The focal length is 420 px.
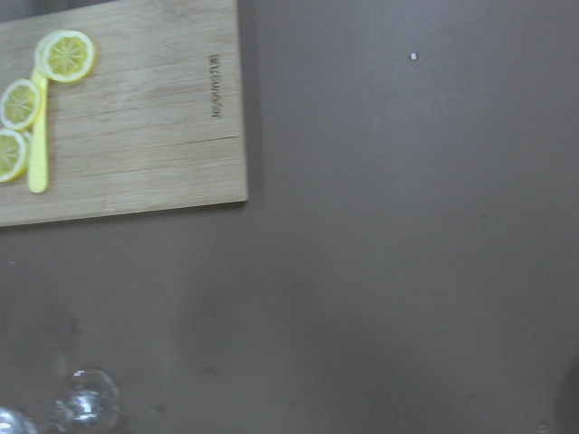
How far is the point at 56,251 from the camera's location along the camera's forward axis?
1.423 feet

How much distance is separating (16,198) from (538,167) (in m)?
0.511

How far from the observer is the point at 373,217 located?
0.380m

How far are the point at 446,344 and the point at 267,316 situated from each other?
162mm

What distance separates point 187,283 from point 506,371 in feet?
0.980

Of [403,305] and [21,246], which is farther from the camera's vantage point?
[21,246]

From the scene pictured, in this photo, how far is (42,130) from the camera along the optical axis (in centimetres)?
43.4

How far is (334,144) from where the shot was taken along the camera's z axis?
0.389 m

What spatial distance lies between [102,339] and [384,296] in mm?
283

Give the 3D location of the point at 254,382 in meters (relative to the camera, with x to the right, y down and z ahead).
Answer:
(-0.034, 0.157, 0.395)

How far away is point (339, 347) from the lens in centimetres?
38.4

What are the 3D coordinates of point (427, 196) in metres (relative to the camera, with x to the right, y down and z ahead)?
(0.122, -0.017, 0.375)

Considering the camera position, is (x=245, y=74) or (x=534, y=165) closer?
(x=534, y=165)

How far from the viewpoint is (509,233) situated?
364 millimetres

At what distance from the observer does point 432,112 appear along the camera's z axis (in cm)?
37.9

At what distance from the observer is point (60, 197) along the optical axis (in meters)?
0.434

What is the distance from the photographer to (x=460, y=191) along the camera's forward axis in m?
0.371

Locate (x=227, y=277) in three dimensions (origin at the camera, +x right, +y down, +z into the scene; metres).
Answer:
(-0.061, 0.059, 0.403)

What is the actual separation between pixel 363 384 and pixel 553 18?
370 millimetres

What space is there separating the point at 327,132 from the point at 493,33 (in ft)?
0.568
